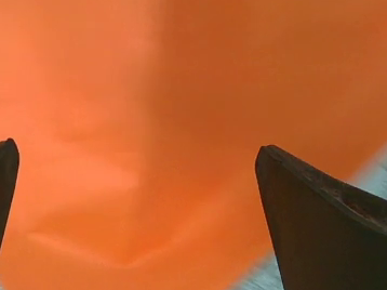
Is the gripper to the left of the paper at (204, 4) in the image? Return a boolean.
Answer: True
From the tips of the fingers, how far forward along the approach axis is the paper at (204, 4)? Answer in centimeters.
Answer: Approximately 17.4 cm.
